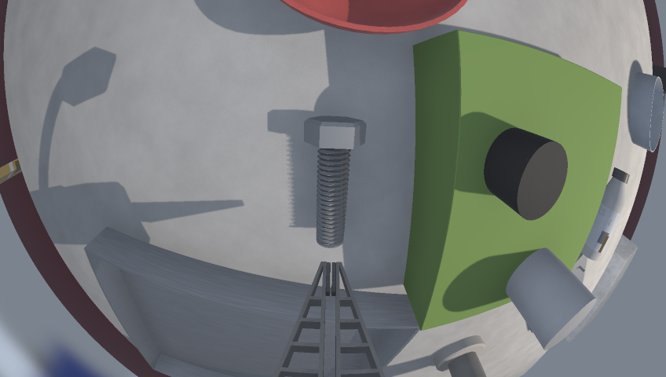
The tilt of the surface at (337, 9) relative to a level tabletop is 44 deg.
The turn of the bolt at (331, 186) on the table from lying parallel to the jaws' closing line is 88 deg.
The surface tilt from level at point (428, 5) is 58 deg.
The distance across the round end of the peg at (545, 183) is 1.6 inches.
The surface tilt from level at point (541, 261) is 90 deg.
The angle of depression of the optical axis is 66 deg.
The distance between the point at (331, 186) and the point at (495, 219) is 4.0 inches.
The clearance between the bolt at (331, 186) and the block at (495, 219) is 1.5 inches.
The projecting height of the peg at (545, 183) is 1.1 inches.
